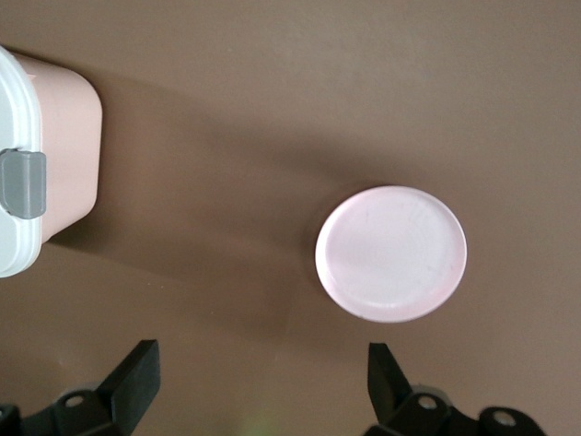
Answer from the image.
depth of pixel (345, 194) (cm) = 44.9
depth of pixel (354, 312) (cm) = 48.1
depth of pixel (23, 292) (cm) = 56.9
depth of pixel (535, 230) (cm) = 43.0
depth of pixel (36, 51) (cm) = 44.5
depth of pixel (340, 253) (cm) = 46.9
